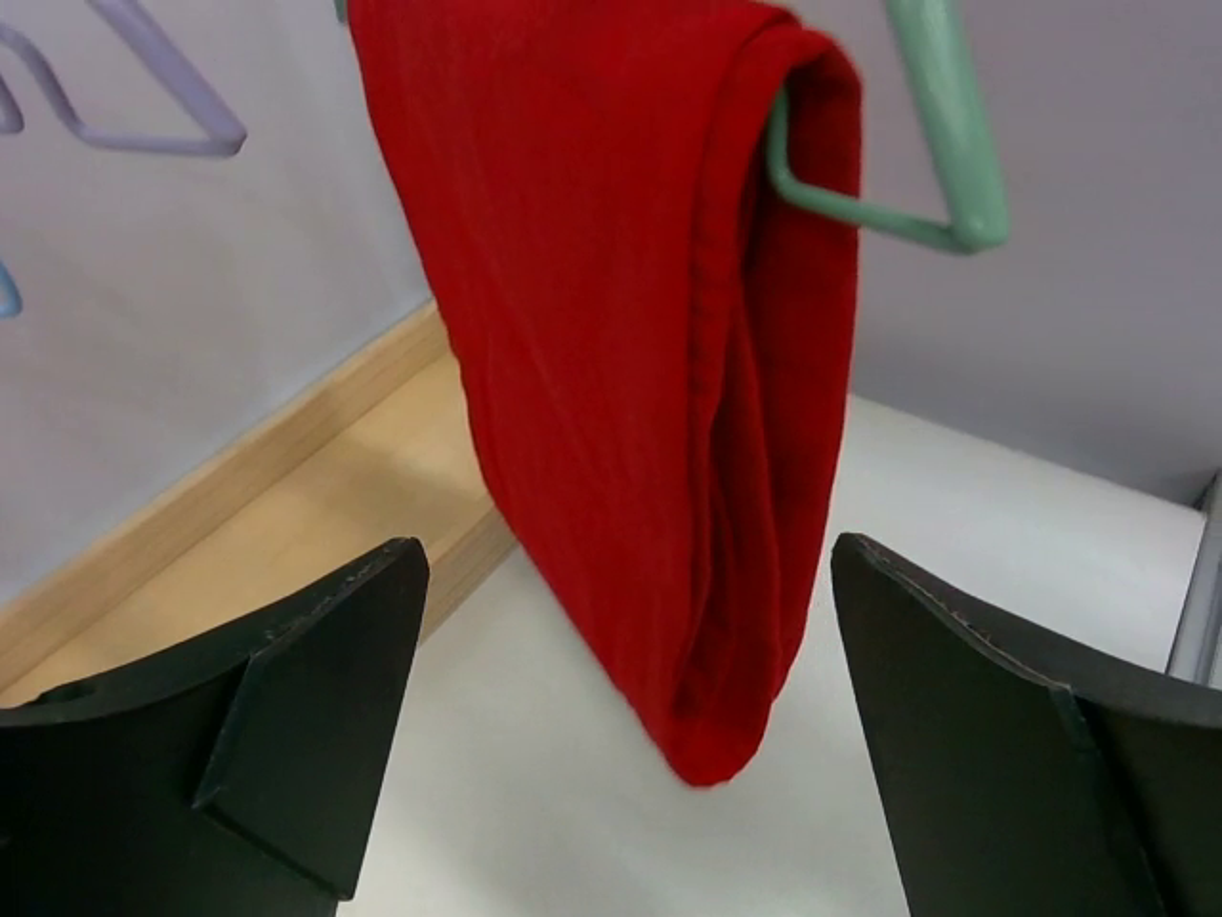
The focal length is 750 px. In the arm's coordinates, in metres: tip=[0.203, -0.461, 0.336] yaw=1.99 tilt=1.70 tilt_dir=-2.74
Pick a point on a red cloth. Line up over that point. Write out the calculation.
Red cloth: at (646, 314)
Going straight down, the gripper lands: below the image
Gap right in the image ~ 0.007 m
Gap up in the image ~ 0.062 m
Image right, in the arm's axes = (cos(yaw), sin(yaw)) = (cos(1.99), sin(1.99)) = (-0.407, 0.913)
Image up, in the arm's axes = (-sin(yaw), cos(yaw)) = (-0.913, -0.407)
Move = gap right * image right + gap up * image up = 0.007 * (-0.407, 0.913) + 0.062 * (-0.913, -0.407) = (-0.059, -0.019) m
New position = tip + move = (0.203, -0.461) + (-0.059, -0.019) = (0.144, -0.480) m
Length of the move = sqrt((-0.059)**2 + (-0.019)**2) = 0.062 m
Lined up already (within 0.02 m)? 0.062 >= 0.02, so no
